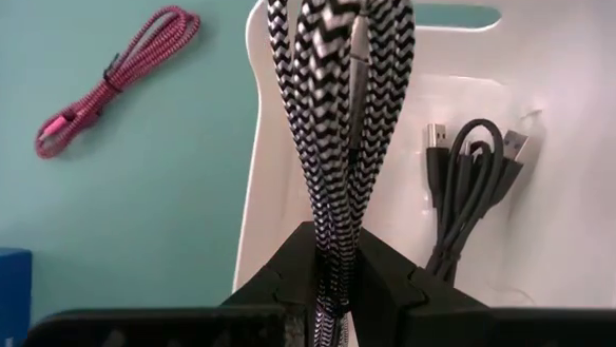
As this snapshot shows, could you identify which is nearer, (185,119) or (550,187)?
(550,187)

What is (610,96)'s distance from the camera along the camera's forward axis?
0.401 feet

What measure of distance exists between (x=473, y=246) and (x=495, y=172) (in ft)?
0.165

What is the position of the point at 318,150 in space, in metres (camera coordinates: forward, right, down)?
(0.067, 0.002, -0.005)

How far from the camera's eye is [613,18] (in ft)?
0.374

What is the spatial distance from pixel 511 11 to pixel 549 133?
6.3 centimetres

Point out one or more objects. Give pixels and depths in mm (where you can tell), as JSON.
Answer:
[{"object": "black-and-white braided cable", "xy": [339, 101]}, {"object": "tray", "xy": [572, 111], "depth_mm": 143}]

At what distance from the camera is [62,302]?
0.250 meters

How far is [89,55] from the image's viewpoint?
0.248 metres

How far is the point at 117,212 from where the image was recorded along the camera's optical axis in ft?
0.792

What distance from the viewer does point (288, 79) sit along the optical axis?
0.222 feet

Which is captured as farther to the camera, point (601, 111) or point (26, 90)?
point (26, 90)

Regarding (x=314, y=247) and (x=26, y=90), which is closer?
(x=314, y=247)

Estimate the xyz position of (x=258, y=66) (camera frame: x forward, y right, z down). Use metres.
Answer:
(0.149, -0.022, -0.046)

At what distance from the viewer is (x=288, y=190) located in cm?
21.1

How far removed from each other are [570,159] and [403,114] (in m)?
0.083

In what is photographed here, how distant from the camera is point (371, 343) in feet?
0.261

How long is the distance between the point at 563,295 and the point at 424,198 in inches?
3.20
